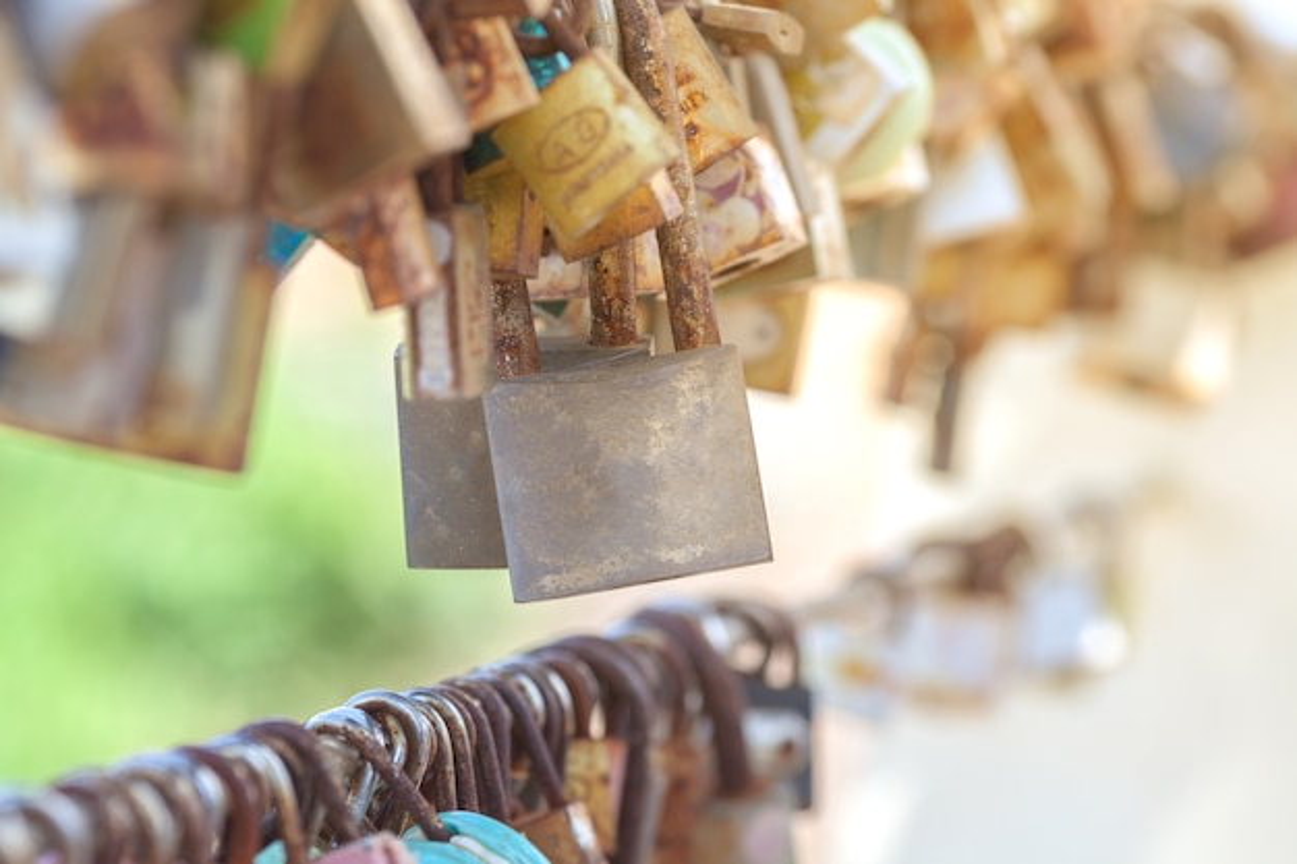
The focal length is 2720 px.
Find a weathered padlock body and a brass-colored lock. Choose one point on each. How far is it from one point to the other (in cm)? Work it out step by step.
Weathered padlock body: at (626, 473), depth ≈ 50.6 cm
Brass-colored lock: at (585, 141), depth ≈ 47.3 cm
Difference in the image plane ≈ 5.8 cm
Depth difference = 50.6 - 47.3 = 3.3 cm
Straight-line distance = √(difference in the image plane² + depth difference²) = √(5.8² + 3.3²) = 6.7 cm
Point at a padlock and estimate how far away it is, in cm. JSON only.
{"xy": [463, 446], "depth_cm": 55.0}
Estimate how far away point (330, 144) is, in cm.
42.2
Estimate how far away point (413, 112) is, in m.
0.411
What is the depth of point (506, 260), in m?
0.503
